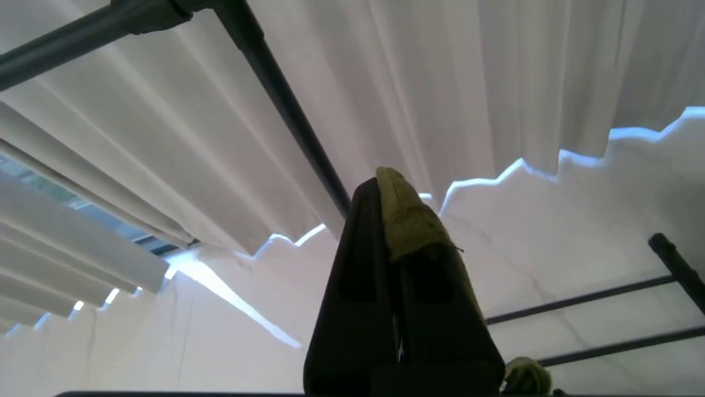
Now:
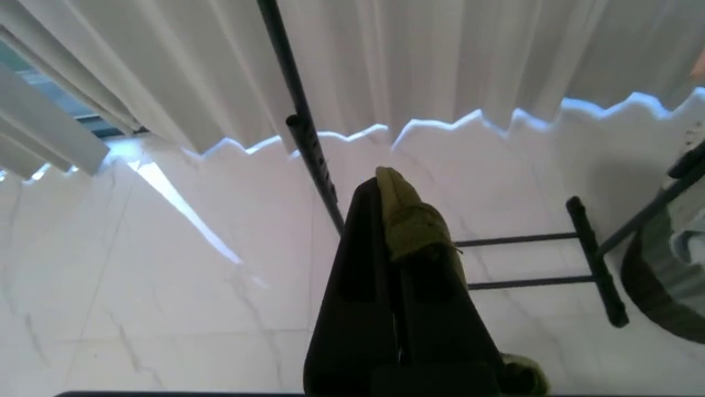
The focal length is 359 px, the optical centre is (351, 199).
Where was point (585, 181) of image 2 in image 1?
[663, 213]
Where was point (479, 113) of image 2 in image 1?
[522, 161]
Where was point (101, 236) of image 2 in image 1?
[170, 354]
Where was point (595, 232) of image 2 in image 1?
[696, 270]
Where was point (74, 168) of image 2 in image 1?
[139, 288]
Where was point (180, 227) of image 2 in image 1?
[243, 334]
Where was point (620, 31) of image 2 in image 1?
[655, 55]
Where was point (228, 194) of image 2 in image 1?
[284, 291]
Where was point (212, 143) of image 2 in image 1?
[261, 242]
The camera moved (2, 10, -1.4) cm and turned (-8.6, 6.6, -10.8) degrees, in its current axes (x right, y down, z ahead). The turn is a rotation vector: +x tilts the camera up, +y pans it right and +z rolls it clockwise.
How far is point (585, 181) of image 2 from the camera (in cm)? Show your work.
Match in image 1: (663, 213)
Lens distortion: small
Without the rotation = (663, 213) rotated by (8.6, -6.6, 10.8) degrees = (593, 210)
Disparity in y = 210 − 181 = 29 px
Pixels from centre = 210 − 199 = 11 px
Depth = (focal length × move down − pixels from centre × move ahead) ÷ disparity = (359 × 10 − 11 × (-1.4)) ÷ 29 = (3590 − (-15.4)) ÷ 29 = 3605.4 ÷ 29 = 124.3 cm
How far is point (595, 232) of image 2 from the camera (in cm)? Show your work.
Match in image 1: (696, 270)
Lens distortion: small
Without the rotation = (696, 270) rotated by (8.6, -6.6, 10.8) degrees = (604, 264)
Disparity in y = 264 − 232 = 32 px
Pixels from centre = 264 − 199 = 65 px
Depth = (focal length × move down − pixels from centre × move ahead) ÷ disparity = (359 × 10 − 65 × (-1.4)) ÷ 32 = (3590 − (-91)) ÷ 32 = 3681 ÷ 32 = 115.0 cm
